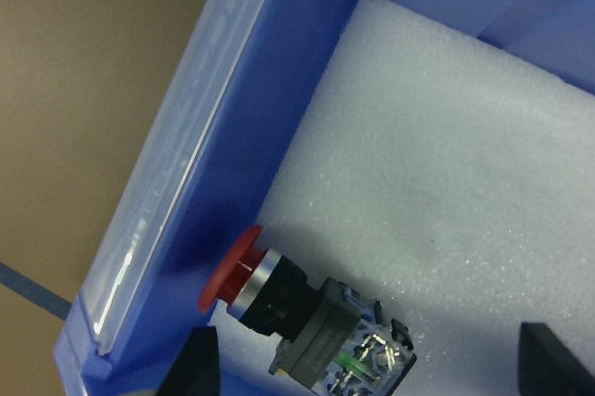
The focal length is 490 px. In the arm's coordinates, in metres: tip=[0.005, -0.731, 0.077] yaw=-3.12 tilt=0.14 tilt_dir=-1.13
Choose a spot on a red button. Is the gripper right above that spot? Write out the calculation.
Red button: pixel (301, 324)
Where the gripper would land: (364, 317)
Error right in the image ≈ -0.023 m
Error up in the image ≈ -0.003 m
Image right, in the arm's axes = (cos(yaw), sin(yaw)) = (cos(-3.12), sin(-3.12)) = (-1.000, -0.022)
Image up, in the arm's axes = (-sin(yaw), cos(yaw)) = (0.022, -1.000)
Move = error right · image right + error up · image up = -0.023 · (-1.000, -0.022) + (-0.003) · (0.022, -1.000) = (0.023, 0.004) m
New position = tip + move = (0.005, -0.731) + (0.023, 0.004) = (0.028, -0.727) m
Distance to move = √(0.023² + 0.004²) = 0.023 m
Lined up (within 0.02 m)? 0.023 ≥ 0.02, so no
